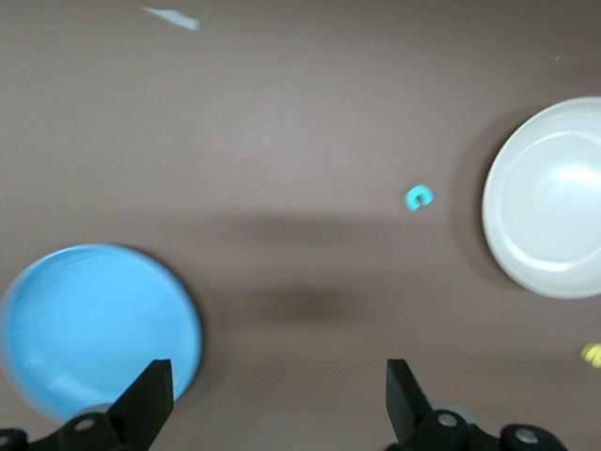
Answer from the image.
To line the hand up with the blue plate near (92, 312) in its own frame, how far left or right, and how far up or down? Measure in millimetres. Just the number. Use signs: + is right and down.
[-217, 46]

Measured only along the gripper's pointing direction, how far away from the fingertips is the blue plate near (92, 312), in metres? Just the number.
0.220

